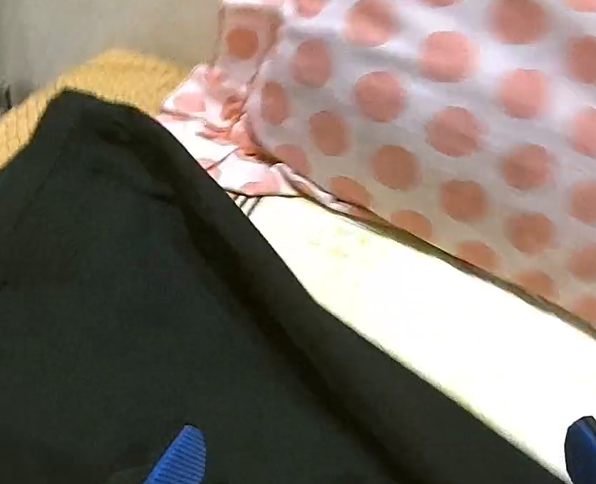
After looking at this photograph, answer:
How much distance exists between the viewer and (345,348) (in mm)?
177

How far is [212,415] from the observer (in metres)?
0.163

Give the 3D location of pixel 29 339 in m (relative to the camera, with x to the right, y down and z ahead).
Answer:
(-0.124, 0.038, 0.168)

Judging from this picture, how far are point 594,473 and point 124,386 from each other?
16.7 cm

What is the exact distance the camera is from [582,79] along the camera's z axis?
0.186m

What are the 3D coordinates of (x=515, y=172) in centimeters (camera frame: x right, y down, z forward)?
(11.8, -4.2, 22.1)

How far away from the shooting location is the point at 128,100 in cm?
32.9

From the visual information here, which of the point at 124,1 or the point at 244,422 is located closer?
the point at 244,422

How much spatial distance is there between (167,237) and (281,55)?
0.413 feet

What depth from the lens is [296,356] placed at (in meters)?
0.188

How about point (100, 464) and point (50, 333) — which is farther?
point (50, 333)

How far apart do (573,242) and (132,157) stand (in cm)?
27.0

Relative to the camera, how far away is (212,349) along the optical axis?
0.185 meters

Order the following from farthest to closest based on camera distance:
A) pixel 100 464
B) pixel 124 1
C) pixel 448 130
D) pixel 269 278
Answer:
pixel 124 1, pixel 448 130, pixel 269 278, pixel 100 464

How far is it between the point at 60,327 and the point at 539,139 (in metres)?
0.255

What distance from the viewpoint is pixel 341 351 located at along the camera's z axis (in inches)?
6.92

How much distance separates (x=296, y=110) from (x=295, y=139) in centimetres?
2.0

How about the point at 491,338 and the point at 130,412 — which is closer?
the point at 130,412

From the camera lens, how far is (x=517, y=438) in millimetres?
194

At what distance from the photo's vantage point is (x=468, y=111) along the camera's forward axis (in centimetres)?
21.5

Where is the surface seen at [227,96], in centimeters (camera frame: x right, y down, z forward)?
(-5.5, -10.9, 31.4)

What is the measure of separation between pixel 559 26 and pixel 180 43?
34.9 centimetres

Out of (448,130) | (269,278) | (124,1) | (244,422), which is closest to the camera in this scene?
(244,422)
